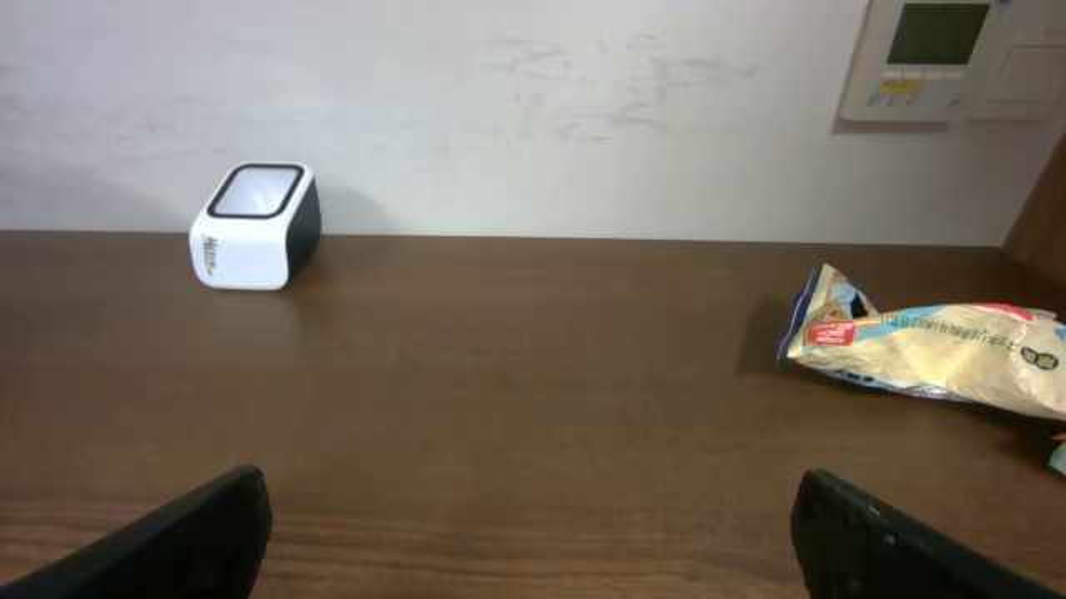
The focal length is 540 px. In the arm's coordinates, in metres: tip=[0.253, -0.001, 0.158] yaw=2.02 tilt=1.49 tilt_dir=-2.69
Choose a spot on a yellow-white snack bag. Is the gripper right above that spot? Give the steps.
Yellow-white snack bag: pixel (968, 351)
Where the gripper would land: below the picture
Gap right in the picture ~ 0.290 m
Gap up in the picture ~ 0.228 m
Picture right, in the arm's axes = (cos(yaw), sin(yaw)) = (cos(2.02), sin(2.02)) = (-0.434, 0.901)
Picture up, in the arm's axes = (-sin(yaw), cos(yaw)) = (-0.901, -0.434)
Move = gap right * picture right + gap up * picture up = 0.290 * (-0.434, 0.901) + 0.228 * (-0.901, -0.434) = (-0.331, 0.162) m
New position = tip + move = (0.253, -0.001) + (-0.331, 0.162) = (-0.078, 0.161) m
Length of the move = sqrt((-0.331)**2 + 0.162**2) = 0.369 m
Lined up (within 0.02 m)? 0.369 >= 0.02, so no
